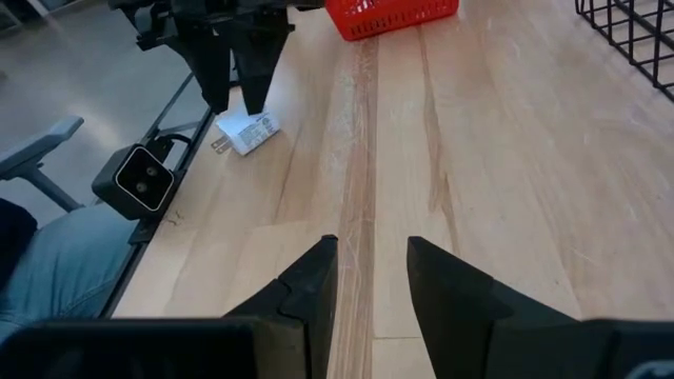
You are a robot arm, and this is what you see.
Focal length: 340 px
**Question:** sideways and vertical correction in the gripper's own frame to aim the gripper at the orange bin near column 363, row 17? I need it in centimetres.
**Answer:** 1.7 centimetres to the right / 10.3 centimetres up.

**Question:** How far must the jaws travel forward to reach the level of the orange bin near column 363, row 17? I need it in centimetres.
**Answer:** ~31.1 centimetres.

